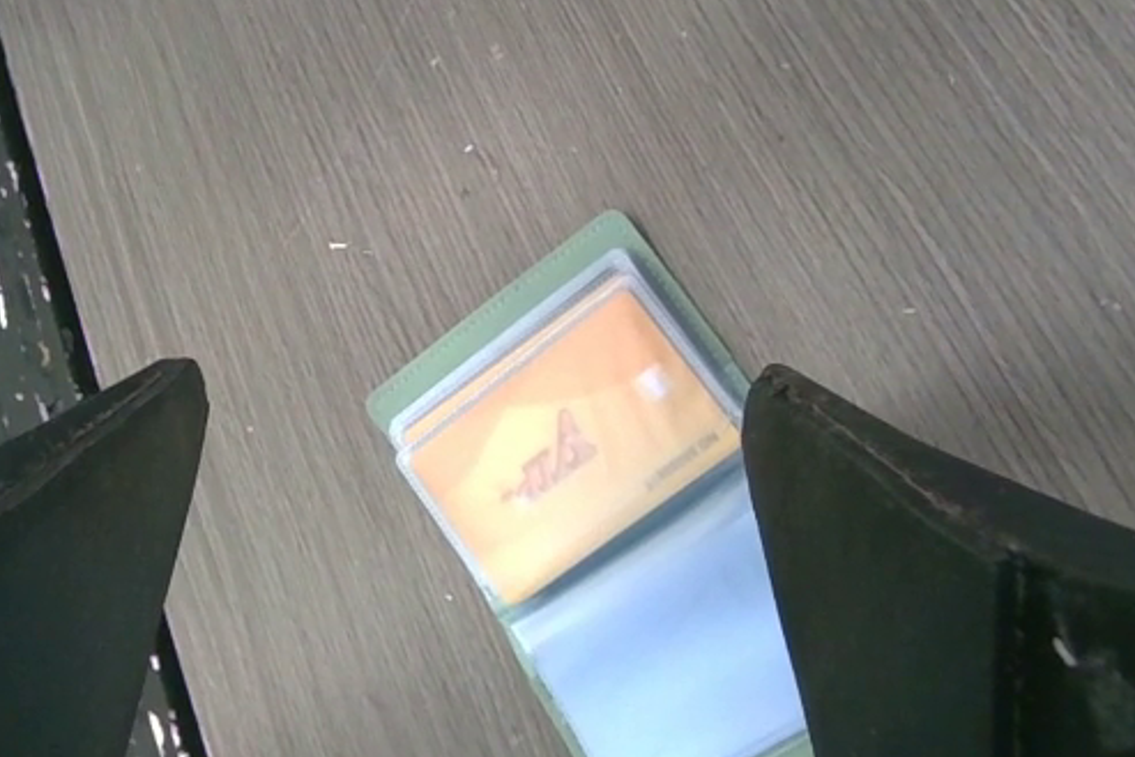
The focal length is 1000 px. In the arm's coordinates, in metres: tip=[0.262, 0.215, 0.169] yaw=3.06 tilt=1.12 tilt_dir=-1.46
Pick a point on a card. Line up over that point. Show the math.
Card: pixel (555, 454)
Spot straight below the gripper: (656, 426)
Error right in the picture ≈ -0.029 m
Error up in the picture ≈ -0.007 m
Picture right, in the arm's axes = (cos(yaw), sin(yaw)) = (cos(3.06), sin(3.06)) = (-0.997, 0.082)
Picture up, in the arm's axes = (-sin(yaw), cos(yaw)) = (-0.082, -0.997)
Move = error right · picture right + error up · picture up = -0.029 · (-0.997, 0.082) + (-0.007) · (-0.082, -0.997) = (0.029, 0.005) m
New position = tip + move = (0.262, 0.215) + (0.029, 0.005) = (0.291, 0.220) m
Distance to move = √(0.029² + 0.005²) = 0.029 m
Lined up before the move (within 0.02 m)? 0.029 ≥ 0.02, so no
